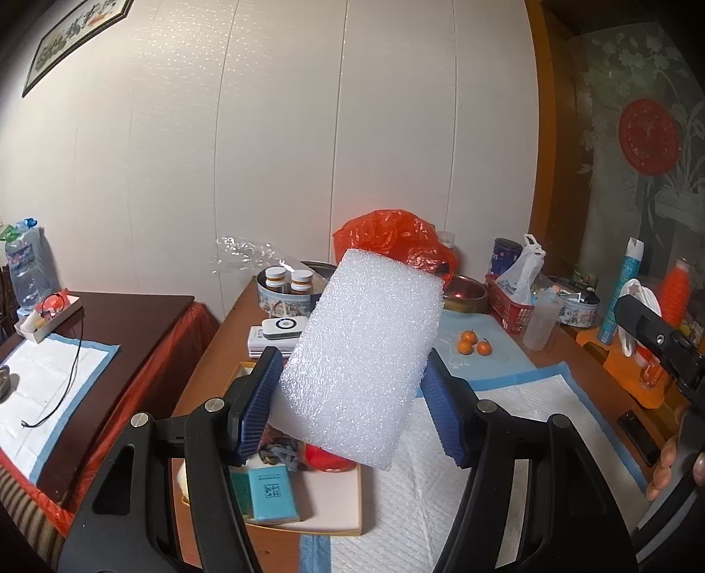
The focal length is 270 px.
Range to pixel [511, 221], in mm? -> Roughly 894 millimeters.
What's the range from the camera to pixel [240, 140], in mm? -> Roughly 724 millimeters.
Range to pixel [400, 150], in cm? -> Roughly 77.9 centimeters.
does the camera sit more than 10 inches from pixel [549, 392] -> Yes.
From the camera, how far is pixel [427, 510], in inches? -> Roughly 9.6 inches.
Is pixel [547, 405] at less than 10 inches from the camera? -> No.
